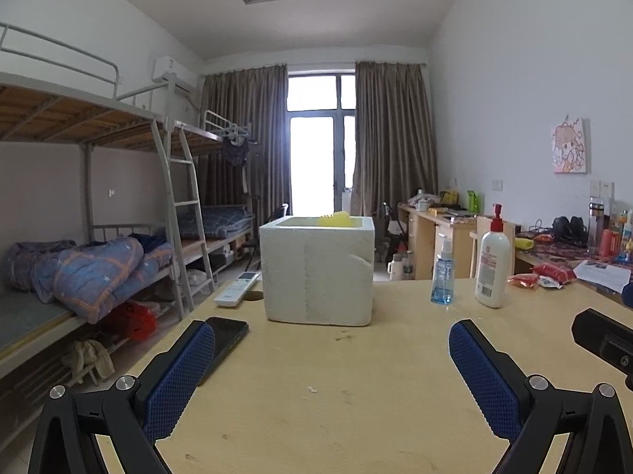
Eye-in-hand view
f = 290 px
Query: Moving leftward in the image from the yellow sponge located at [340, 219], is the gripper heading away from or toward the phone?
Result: toward
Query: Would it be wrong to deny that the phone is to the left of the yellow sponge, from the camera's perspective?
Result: yes
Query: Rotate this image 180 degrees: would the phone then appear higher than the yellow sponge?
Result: yes
